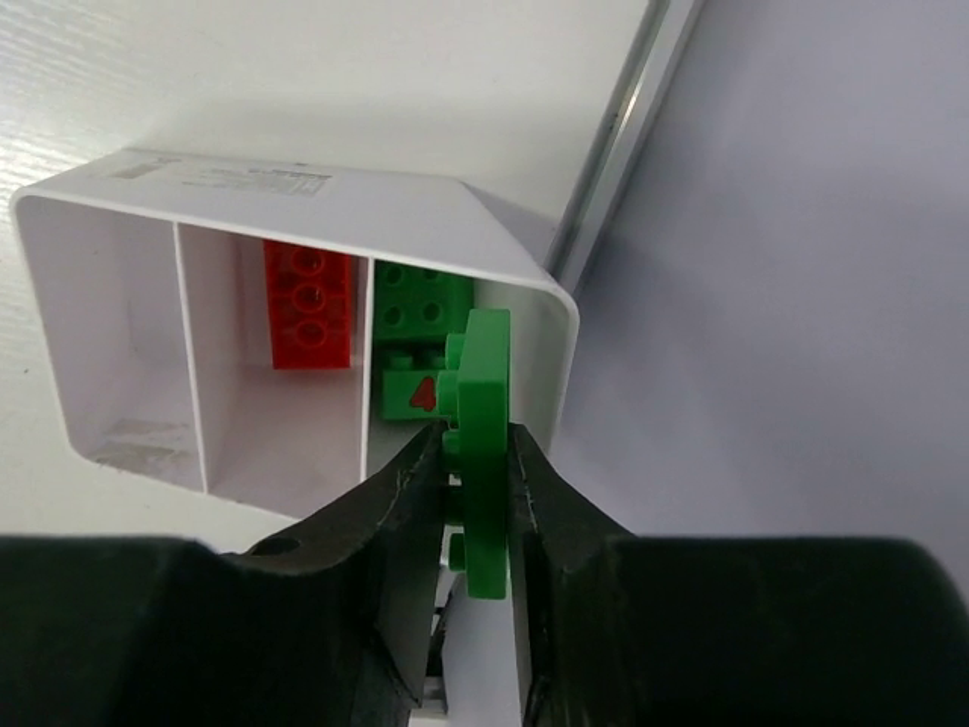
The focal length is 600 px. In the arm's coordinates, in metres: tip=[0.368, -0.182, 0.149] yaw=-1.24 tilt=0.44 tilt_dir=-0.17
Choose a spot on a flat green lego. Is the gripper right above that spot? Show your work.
Flat green lego: at (486, 397)
Spot straight below the gripper: (475, 434)
Error right in the picture ≈ -0.001 m
Error up in the picture ≈ 0.022 m
Picture right, in the arm's axes = (cos(yaw), sin(yaw)) = (cos(-1.24), sin(-1.24)) = (0.325, -0.946)
Picture up, in the arm's axes = (-sin(yaw), cos(yaw)) = (0.946, 0.325)
Move = error right × picture right + error up × picture up = -0.001 × (0.325, -0.946) + 0.022 × (0.946, 0.325) = (0.020, 0.008) m
Goal = tip + move = (0.368, -0.182) + (0.020, 0.008) = (0.388, -0.174) m
Length of the move = √(0.020² + 0.008²) = 0.022 m
Lined up (within 0.02 m)? 0.022 ≥ 0.02, so no
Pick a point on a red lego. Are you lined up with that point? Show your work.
Red lego: at (308, 300)
Spot straight below the gripper: (475, 434)
Error right in the picture ≈ -0.049 m
Error up in the picture ≈ -0.007 m (measured parallel to the ground, though from here the point appears above the landing spot)
Picture right, in the arm's axes = (cos(yaw), sin(yaw)) = (cos(-1.24), sin(-1.24)) = (0.325, -0.946)
Picture up, in the arm's axes = (-sin(yaw), cos(yaw)) = (0.946, 0.325)
Move = error right × picture right + error up × picture up = -0.049 × (0.325, -0.946) + (-0.007) × (0.946, 0.325) = (-0.023, 0.044) m
Goal = tip + move = (0.368, -0.182) + (-0.023, 0.044) = (0.345, -0.138) m
Length of the move = √((-0.023)² + 0.044²) = 0.050 m
Lined up (within 0.02 m)? 0.050 ≥ 0.02, so no
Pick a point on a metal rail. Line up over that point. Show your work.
Metal rail: at (613, 152)
Spot straight below the gripper: (475, 434)
Error right in the picture ≈ 0.090 m
Error up in the picture ≈ 0.042 m
Picture right, in the arm's axes = (cos(yaw), sin(yaw)) = (cos(-1.24), sin(-1.24)) = (0.325, -0.946)
Picture up, in the arm's axes = (-sin(yaw), cos(yaw)) = (0.946, 0.325)
Move = error right × picture right + error up × picture up = 0.090 × (0.325, -0.946) + 0.042 × (0.946, 0.325) = (0.069, -0.071) m
Goal = tip + move = (0.368, -0.182) + (0.069, -0.071) = (0.437, -0.253) m
Length of the move = √(0.069² + (-0.071)²) = 0.099 m
Lined up before the move (within 0.02 m)? 0.099 ≥ 0.02, so no
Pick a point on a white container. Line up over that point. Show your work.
White container: at (91, 227)
Spot straight below the gripper: (475, 434)
Error right in the picture ≈ -0.115 m
Error up in the picture ≈ 0.031 m
Picture right, in the arm's axes = (cos(yaw), sin(yaw)) = (cos(-1.24), sin(-1.24)) = (0.325, -0.946)
Picture up, in the arm's axes = (-sin(yaw), cos(yaw)) = (0.946, 0.325)
Move = error right × picture right + error up × picture up = -0.115 × (0.325, -0.946) + 0.031 × (0.946, 0.325) = (-0.008, 0.119) m
Goal = tip + move = (0.368, -0.182) + (-0.008, 0.119) = (0.360, -0.063) m
Length of the move = √((-0.008)² + 0.119²) = 0.119 m
Lined up before the move (within 0.02 m)? 0.119 ≥ 0.02, so no
